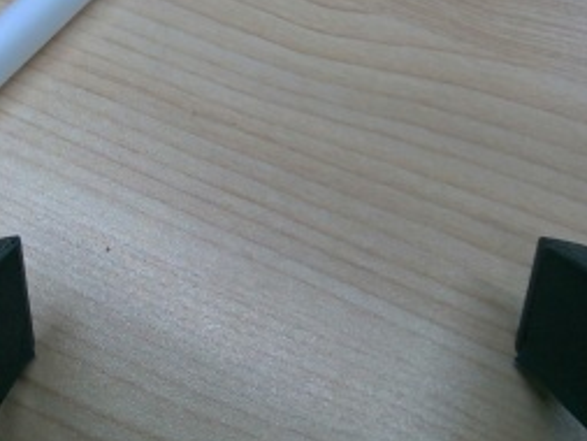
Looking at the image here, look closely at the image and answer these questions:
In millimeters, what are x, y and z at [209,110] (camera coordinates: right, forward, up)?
(-21, 124, 28)

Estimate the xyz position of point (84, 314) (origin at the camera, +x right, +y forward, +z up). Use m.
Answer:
(-0.044, 0.101, -0.020)

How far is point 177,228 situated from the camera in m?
0.111

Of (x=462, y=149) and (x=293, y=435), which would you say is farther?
(x=462, y=149)

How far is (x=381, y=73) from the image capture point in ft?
0.441

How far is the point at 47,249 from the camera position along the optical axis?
0.347 ft

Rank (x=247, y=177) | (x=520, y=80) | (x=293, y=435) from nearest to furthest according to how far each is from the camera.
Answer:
(x=293, y=435)
(x=247, y=177)
(x=520, y=80)

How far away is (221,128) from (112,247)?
0.128 feet

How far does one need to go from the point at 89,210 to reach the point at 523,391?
3.89 inches

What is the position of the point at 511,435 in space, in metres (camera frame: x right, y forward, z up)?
(0.041, 0.102, -0.041)

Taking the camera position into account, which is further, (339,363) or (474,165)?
(474,165)

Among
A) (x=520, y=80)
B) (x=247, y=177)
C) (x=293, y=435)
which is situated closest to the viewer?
(x=293, y=435)

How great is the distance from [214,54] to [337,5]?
0.039 metres

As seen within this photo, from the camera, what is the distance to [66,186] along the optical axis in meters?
0.112

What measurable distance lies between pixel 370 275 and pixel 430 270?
0.51 inches

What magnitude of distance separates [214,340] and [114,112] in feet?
0.203

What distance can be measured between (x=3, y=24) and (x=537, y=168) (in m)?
0.137

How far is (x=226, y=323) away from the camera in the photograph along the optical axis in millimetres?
104

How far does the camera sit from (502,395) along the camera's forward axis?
0.105 m

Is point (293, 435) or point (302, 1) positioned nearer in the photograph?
point (293, 435)

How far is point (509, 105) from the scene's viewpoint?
13.4 centimetres

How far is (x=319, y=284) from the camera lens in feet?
0.357

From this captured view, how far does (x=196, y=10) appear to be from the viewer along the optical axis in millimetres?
138
